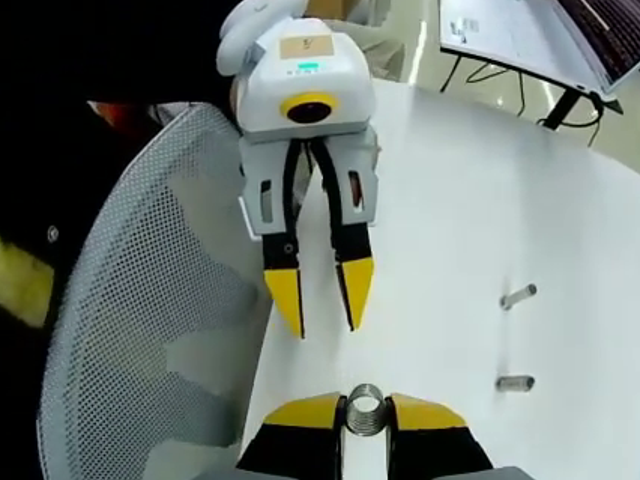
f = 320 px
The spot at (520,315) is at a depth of 30.1 centimetres.
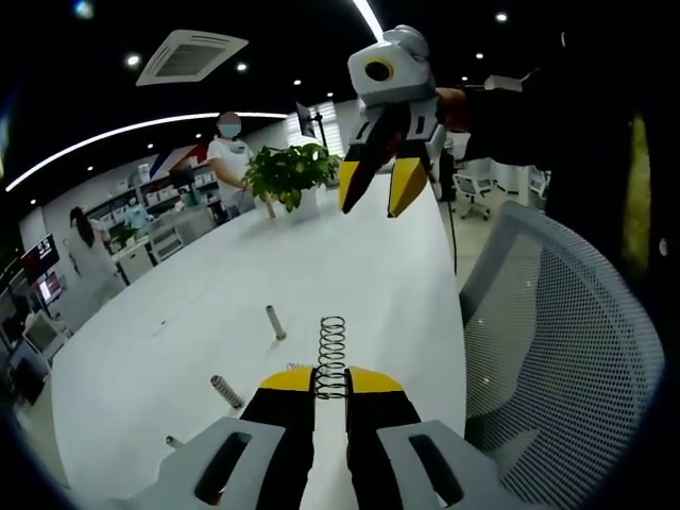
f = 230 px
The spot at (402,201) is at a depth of 15.1 centimetres.
